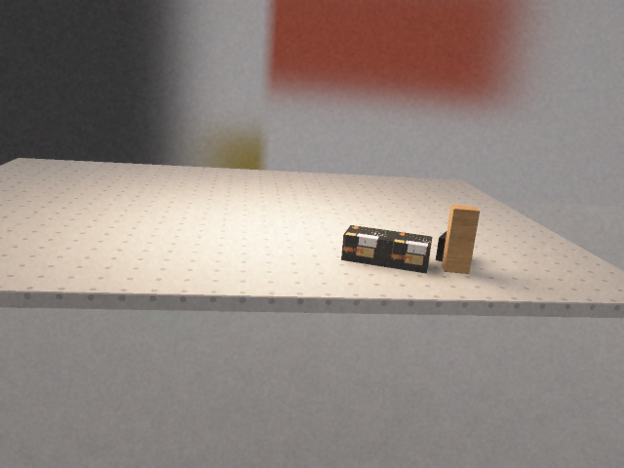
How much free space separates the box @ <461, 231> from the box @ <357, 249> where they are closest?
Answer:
27 mm
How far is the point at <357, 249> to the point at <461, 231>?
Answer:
209 mm
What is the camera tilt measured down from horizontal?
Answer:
17 degrees
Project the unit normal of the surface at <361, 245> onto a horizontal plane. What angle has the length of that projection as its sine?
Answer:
90 degrees
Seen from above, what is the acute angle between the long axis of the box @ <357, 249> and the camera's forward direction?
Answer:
76 degrees
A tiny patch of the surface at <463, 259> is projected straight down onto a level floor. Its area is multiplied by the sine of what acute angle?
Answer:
0 degrees
